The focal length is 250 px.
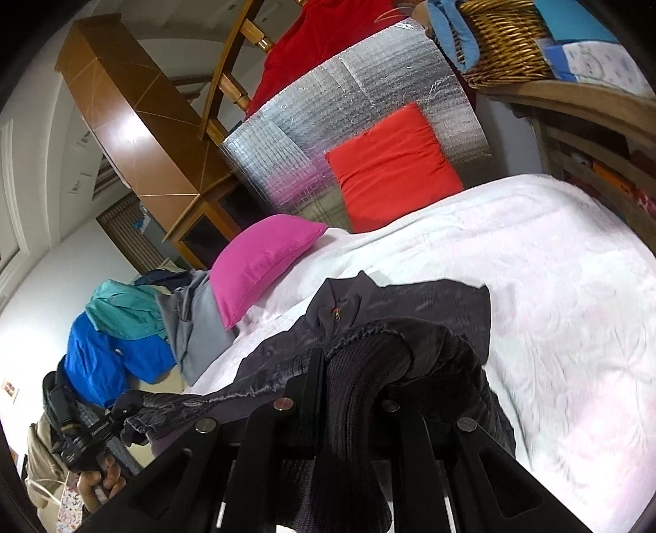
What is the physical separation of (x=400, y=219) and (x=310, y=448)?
683mm

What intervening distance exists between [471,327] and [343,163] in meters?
0.77

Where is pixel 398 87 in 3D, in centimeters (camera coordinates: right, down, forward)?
(22.3, -68.3, 64.3)

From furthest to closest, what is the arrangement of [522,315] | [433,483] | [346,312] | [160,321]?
[160,321] > [346,312] > [522,315] > [433,483]

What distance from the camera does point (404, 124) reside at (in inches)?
27.48

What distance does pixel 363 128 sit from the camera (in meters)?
0.79

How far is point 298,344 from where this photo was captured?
0.53m

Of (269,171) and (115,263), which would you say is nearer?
(269,171)

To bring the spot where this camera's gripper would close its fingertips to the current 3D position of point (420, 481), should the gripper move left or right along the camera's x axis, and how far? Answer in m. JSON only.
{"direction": "right", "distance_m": 0.021}

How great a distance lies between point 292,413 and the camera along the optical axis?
0.08 metres

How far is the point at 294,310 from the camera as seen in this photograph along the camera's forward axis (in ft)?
2.26

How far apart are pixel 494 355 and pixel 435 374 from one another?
228 mm

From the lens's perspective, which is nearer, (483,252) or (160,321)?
(483,252)

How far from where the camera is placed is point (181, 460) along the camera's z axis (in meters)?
0.05

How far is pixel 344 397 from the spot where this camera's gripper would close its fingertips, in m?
0.05

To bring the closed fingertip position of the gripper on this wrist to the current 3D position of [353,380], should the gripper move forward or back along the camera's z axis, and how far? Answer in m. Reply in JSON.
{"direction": "back", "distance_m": 0.042}

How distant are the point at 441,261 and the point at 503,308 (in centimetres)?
17.9

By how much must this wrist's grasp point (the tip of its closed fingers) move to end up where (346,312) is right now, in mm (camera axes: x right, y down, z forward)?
(25, 11, 373)

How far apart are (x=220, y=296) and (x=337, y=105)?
0.77 meters

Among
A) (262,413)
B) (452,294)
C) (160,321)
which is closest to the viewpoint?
(262,413)

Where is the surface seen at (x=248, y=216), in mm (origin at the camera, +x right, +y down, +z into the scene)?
(-388, -330, 1088)

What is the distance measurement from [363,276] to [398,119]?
1.930 ft

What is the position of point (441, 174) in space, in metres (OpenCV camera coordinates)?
(0.329, -0.346, 0.667)

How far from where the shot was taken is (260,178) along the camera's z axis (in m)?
1.02

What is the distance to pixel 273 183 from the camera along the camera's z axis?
103.3 cm

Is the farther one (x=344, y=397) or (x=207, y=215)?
(x=207, y=215)

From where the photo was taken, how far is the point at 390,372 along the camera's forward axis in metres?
0.10
